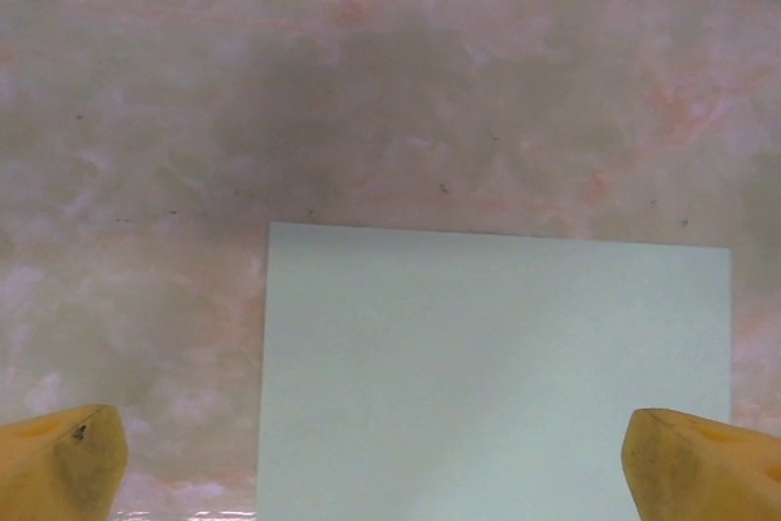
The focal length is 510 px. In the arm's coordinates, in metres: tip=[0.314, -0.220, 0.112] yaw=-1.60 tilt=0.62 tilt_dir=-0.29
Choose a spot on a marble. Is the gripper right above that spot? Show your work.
Marble: pixel (167, 93)
Where the gripper would land: (327, 342)
Offset right in the image ≈ -0.062 m
Offset up in the image ≈ 0.091 m
Image right, in the arm's axes = (cos(yaw), sin(yaw)) = (cos(-1.60), sin(-1.60)) = (-0.029, -1.000)
Image up, in the arm's axes = (-sin(yaw), cos(yaw)) = (1.000, -0.029)
Move = offset right × image right + offset up × image up = -0.062 × (-0.029, -1.000) + 0.091 × (1.000, -0.029) = (0.093, 0.059) m
Target = tip + move = (0.314, -0.220) + (0.093, 0.059) = (0.407, -0.161) m
Length of the move = √(0.093² + 0.059²) = 0.110 m
Lined up (within 0.02 m)? 0.110 ≥ 0.02, so no
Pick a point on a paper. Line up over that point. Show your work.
Paper: pixel (458, 379)
Where the gripper would land: (327, 342)
Offset right in the image ≈ 0.051 m
Offset up in the image ≈ -0.015 m
Image right, in the arm's axes = (cos(yaw), sin(yaw)) = (cos(-1.60), sin(-1.60)) = (-0.029, -1.000)
Image up, in the arm's axes = (-sin(yaw), cos(yaw)) = (1.000, -0.029)
Move = offset right × image right + offset up × image up = 0.051 × (-0.029, -1.000) + (-0.015) × (1.000, -0.029) = (-0.016, -0.051) m
Target = tip + move = (0.314, -0.220) + (-0.016, -0.051) = (0.298, -0.271) m
Length of the move = √((-0.016)² + (-0.051)²) = 0.053 m
Lined up already (within 0.02 m)? 0.053 ≥ 0.02, so no
